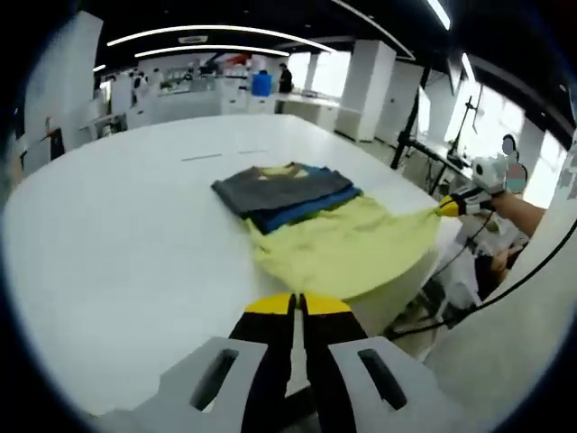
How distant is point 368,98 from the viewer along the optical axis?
3.359 metres

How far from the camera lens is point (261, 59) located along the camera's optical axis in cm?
487.3

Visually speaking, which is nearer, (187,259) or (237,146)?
(187,259)

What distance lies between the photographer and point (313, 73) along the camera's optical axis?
489.6 cm

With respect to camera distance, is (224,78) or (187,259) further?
(224,78)

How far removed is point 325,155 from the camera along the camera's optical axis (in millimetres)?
657

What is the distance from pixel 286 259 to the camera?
26.2 centimetres

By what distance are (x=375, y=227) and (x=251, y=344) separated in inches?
13.30

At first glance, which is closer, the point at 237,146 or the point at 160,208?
the point at 160,208

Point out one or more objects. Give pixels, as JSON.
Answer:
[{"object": "round white table", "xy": [126, 253]}, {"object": "yellow garment", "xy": [347, 253]}]

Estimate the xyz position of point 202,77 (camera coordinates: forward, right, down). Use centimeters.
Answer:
(433.4, -292.6, -424.4)

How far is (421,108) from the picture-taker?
2.025 ft

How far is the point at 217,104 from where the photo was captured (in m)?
0.966

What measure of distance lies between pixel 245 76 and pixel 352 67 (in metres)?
3.644

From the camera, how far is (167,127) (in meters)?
0.719

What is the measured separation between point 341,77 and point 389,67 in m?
1.546

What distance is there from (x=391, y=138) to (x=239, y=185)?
4.922 m

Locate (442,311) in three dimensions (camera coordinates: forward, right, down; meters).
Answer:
(0.583, 0.654, 0.441)
